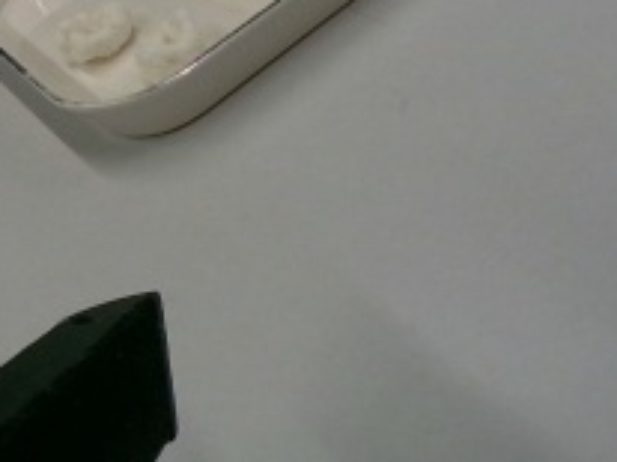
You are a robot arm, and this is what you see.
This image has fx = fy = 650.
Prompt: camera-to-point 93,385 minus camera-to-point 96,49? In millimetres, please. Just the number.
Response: -149

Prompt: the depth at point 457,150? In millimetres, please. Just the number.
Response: 156

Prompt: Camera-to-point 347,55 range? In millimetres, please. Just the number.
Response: 195

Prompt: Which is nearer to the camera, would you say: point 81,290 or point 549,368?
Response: point 549,368

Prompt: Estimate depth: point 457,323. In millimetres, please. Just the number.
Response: 127

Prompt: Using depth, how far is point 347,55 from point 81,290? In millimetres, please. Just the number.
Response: 97

